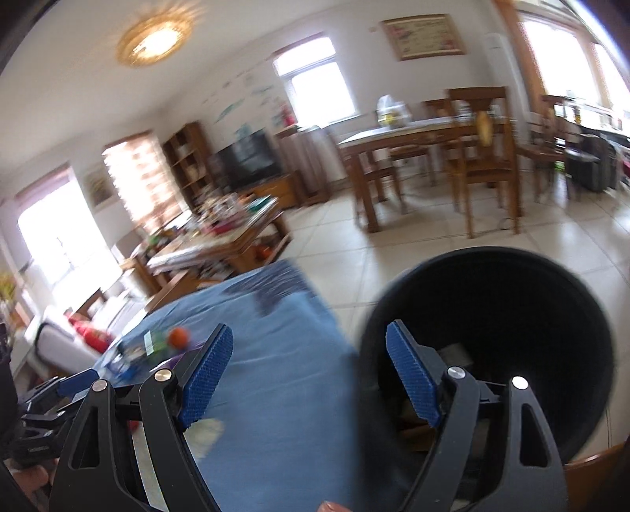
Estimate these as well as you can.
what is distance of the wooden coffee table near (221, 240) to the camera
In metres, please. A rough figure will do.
Roughly 1.79 metres.
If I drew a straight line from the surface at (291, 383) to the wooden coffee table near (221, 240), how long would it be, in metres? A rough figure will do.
Roughly 1.74 metres.
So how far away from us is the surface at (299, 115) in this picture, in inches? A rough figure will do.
Roughly 117 inches.
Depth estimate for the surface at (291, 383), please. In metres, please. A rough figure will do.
Roughly 0.21 metres.
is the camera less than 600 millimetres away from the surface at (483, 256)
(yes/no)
Yes.
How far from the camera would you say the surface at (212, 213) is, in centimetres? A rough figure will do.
Roughly 231 centimetres.
